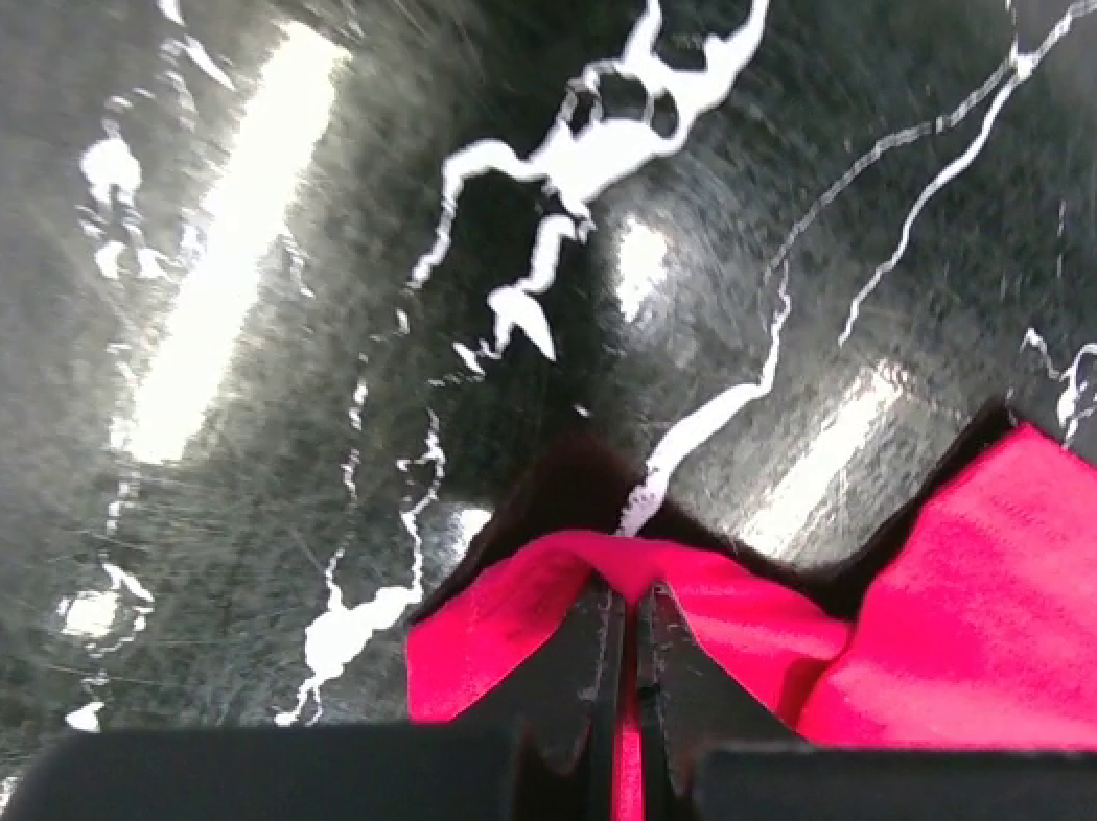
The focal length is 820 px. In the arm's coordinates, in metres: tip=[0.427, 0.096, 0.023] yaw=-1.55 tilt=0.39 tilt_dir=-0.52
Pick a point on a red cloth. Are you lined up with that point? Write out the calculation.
Red cloth: at (1039, 619)
Spot straight below the gripper: (634, 597)
Error right in the picture ≈ 0.090 m
Error up in the picture ≈ -0.020 m
Picture right, in the arm's axes = (cos(yaw), sin(yaw)) = (cos(-1.55), sin(-1.55)) = (0.021, -1.000)
Picture up, in the arm's axes = (-sin(yaw), cos(yaw)) = (1.000, 0.021)
Move = error right × picture right + error up × picture up = 0.090 × (0.021, -1.000) + (-0.020) × (1.000, 0.021) = (-0.018, -0.090) m
New position = tip + move = (0.427, 0.096) + (-0.018, -0.090) = (0.409, 0.006) m
Distance to move = √((-0.018)² + (-0.090)²) = 0.092 m
Lined up (within 0.02 m)? 0.092 ≥ 0.02, so no
